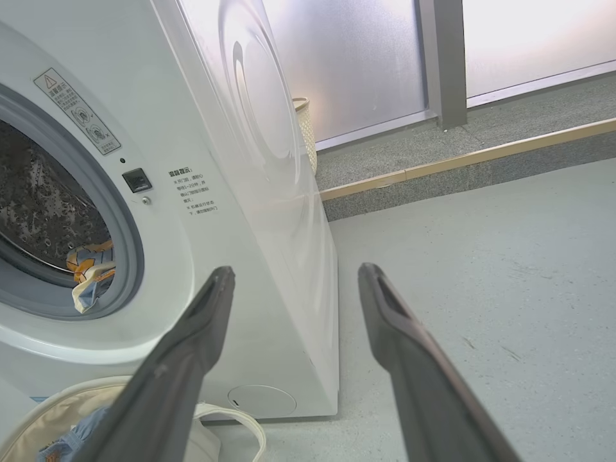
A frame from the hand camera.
Q1. Which sits closer to the camera, pixel x=256, y=402 or pixel x=228, y=194, in this frame?
A1. Pixel x=228, y=194

Q2. Which sits closer to the camera, pixel x=33, y=61 or pixel x=22, y=188, in this frame?
A2. Pixel x=33, y=61

Q3. Which sits closer to the camera, pixel x=427, y=367 or pixel x=265, y=226, in this frame?
A3. Pixel x=427, y=367

Q4. What's the range from the camera to pixel x=318, y=42? Answer in centimeters. Roughly is fine.
A4. 112 cm

Q5. Pixel x=256, y=402 to pixel x=33, y=61, how far? Answer in centimeters. Roughly is fine.
A5. 51 cm

Q6. What's the distance between pixel x=265, y=226 and pixel x=22, y=188? Answer in centimeters. Roughly is fine.
A6. 41 cm

Q7. Estimate the distance that separates pixel x=427, y=367 and pixel x=318, y=42. Answer in centimeters. Roughly is fine.
A7. 126 cm

